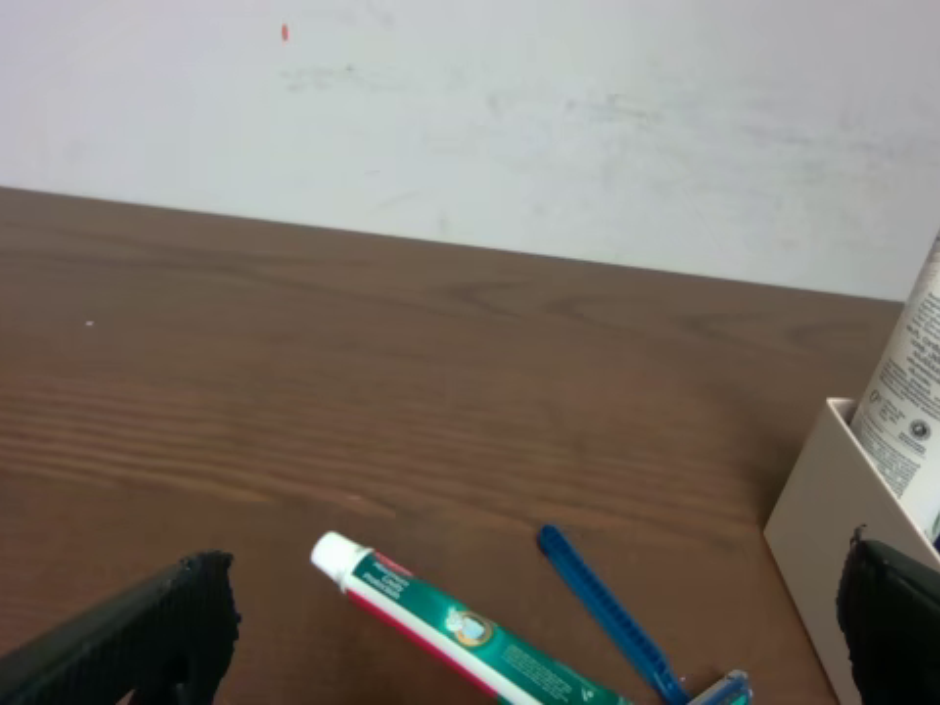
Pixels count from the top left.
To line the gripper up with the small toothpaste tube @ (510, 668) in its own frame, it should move 0.006 metres left and 0.147 metres down.
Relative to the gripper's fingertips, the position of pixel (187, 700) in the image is lower.
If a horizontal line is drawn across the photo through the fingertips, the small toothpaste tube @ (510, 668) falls below it.
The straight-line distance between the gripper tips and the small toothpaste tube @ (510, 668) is 0.176 metres.
